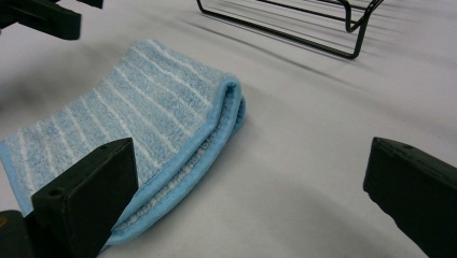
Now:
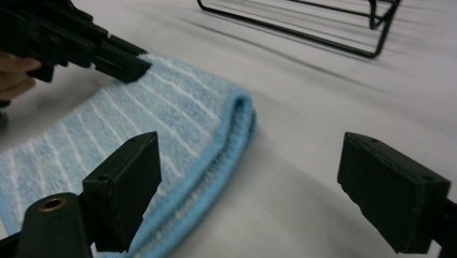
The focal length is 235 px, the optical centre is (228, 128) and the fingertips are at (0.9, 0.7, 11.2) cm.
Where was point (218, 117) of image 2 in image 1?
[211, 103]
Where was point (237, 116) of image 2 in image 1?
[227, 101]
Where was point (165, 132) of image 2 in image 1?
[163, 115]
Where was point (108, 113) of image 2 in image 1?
[110, 99]
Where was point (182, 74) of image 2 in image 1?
[180, 65]
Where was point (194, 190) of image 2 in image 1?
[186, 165]
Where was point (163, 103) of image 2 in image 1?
[162, 90]
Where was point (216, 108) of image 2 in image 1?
[209, 95]
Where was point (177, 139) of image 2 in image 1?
[173, 120]
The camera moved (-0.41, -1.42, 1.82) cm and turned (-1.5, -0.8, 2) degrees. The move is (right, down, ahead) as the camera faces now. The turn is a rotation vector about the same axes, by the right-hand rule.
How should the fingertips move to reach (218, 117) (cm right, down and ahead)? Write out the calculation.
Match in image 1: (211, 103)
Lens distortion: small
With the camera's turn undone = (211, 103) rotated by (1.5, 0.8, -2) degrees = (213, 97)
Shift in y = 97 - 117 = -20 px
Pixels from centre = 97 - 128 = -31 px
Depth = (focal length * move down - pixels from centre * move ahead) / shift = (235 * (-1.42) - (-31) * 1.82) / (-20) = (-333.7 - (-56.42)) / (-20) = -277.28 / (-20) = 13.9 cm
Right of the camera = (x - centre x) * depth / focal length = (218 - 228) * 13.9 / 235 = -0.6 cm
Down from the camera = (y - centre y) * depth / focal length = (117 - 128) * 13.9 / 235 = -0.7 cm
From the fingertips = (right, down, depth) - fingertips = (-0.6, -0.7, 13.9) - (0.9, 0.7, 11.2) = (-1.5, -1.4, 2.7) cm
Would closing now pinch that exact spot? no
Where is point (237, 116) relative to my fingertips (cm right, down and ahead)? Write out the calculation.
Match in image 1: (227, 101)
Lens distortion: small
With the camera's turn undone = (227, 101) rotated by (1.5, 0.8, -2) degrees = (229, 95)
Shift in y = 95 - 116 = -21 px
Pixels from centre = 95 - 128 = -33 px
Depth = (focal length * move down - pixels from centre * move ahead) / shift = (235 * (-1.42) - (-33) * 1.82) / (-21) = (-333.7 - (-60.06)) / (-21) = -273.64 / (-21) = 13.0 cm
Right of the camera = (x - centre x) * depth / focal length = (237 - 228) * 13.0 / 235 = 0.5 cm
Down from the camera = (y - centre y) * depth / focal length = (116 - 128) * 13.0 / 235 = -0.7 cm
From the fingertips = (right, down, depth) - fingertips = (0.5, -0.7, 13.0) - (0.9, 0.7, 11.2) = (-0.4, -1.4, 1.8) cm
Would closing now pinch that exact spot? no
